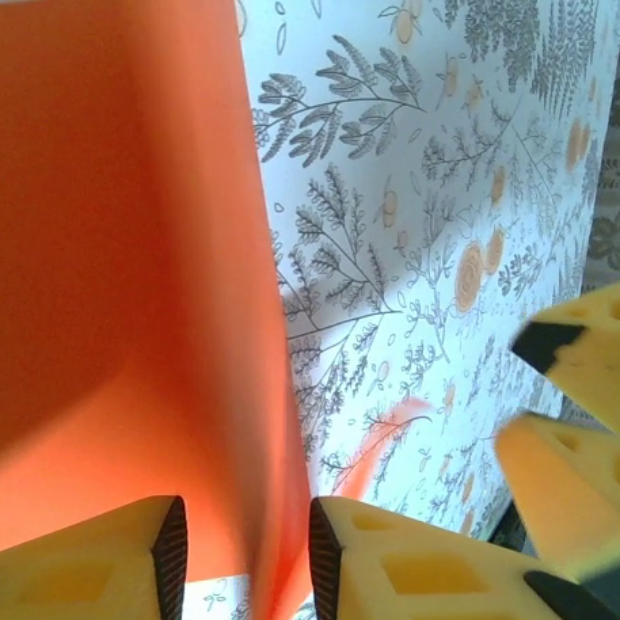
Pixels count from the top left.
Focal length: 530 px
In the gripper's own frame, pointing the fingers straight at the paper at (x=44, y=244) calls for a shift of 38 millimeters to the left and 42 millimeters up.
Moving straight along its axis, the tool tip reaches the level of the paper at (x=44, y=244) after 27 millimeters.
